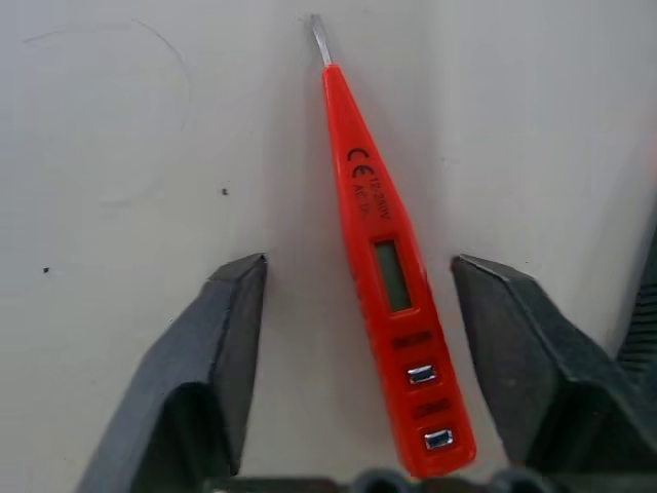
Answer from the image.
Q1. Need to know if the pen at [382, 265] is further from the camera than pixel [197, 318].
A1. yes

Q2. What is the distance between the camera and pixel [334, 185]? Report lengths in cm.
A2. 10.7 centimetres

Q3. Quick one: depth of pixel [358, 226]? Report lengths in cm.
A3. 9.5 centimetres

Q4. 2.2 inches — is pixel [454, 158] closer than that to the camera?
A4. no

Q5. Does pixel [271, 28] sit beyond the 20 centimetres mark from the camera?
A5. no

